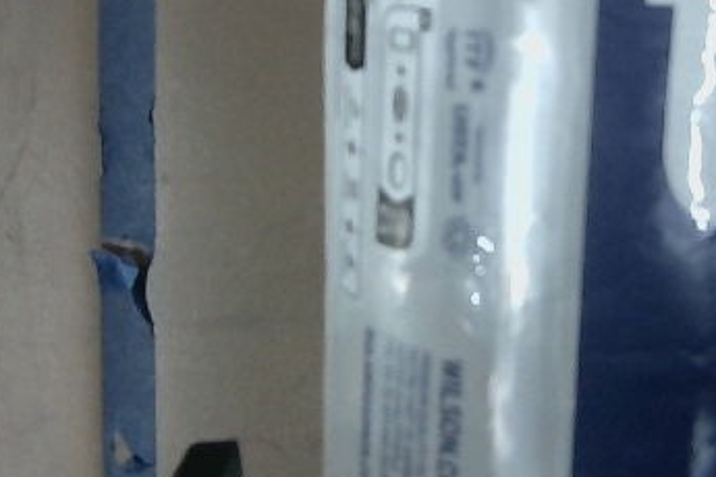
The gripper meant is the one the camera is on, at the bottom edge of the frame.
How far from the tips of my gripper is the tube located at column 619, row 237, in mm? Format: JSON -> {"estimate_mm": 69}
